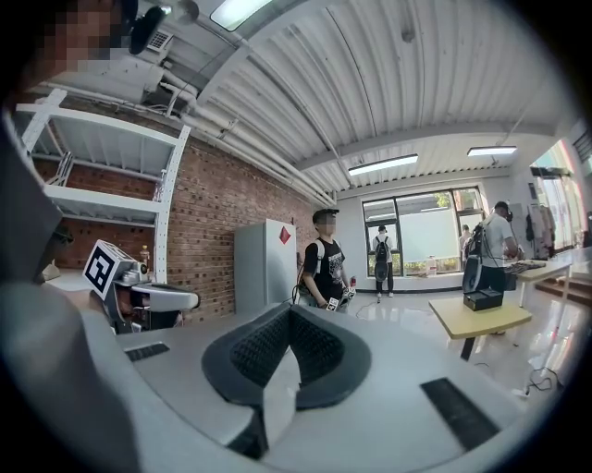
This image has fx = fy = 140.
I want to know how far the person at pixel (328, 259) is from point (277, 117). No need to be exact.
The distance is about 1.8 metres.

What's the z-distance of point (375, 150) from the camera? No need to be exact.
Around 1.7 metres.

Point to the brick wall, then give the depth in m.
(214, 213), 1.4 metres

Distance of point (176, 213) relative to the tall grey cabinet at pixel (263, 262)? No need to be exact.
Approximately 0.9 metres.

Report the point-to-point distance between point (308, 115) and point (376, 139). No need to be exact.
~1.1 metres

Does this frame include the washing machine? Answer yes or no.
no

